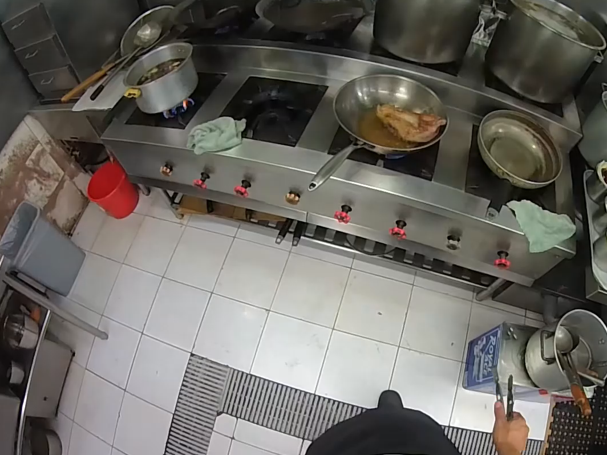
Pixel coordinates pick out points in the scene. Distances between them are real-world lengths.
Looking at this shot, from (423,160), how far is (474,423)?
1125mm

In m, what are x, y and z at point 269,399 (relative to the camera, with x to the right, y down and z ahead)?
(-0.174, 0.741, 1.406)

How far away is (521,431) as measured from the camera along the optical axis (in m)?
0.522

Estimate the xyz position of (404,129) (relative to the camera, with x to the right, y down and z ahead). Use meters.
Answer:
(0.276, -0.289, 0.949)

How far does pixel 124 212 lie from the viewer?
1871 mm

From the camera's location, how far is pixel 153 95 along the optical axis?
1066mm

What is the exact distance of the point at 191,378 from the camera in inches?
57.78

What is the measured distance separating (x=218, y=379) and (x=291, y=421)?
381 millimetres

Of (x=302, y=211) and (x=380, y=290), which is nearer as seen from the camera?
(x=302, y=211)

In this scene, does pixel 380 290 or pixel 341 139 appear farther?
pixel 380 290

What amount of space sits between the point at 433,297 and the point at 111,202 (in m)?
1.785

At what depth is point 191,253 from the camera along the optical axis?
1776 millimetres

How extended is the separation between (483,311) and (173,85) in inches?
64.69

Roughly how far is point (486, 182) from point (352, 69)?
2.100 feet

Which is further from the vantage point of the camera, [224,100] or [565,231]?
[224,100]

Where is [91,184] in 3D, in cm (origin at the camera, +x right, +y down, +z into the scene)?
(-124.8, -29.8, 177.3)

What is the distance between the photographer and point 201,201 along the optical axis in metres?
1.666

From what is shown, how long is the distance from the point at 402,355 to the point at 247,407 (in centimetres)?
73.9

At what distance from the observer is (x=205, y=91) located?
1.214 metres

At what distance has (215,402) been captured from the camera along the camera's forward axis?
1412mm

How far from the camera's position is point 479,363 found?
1.194 metres
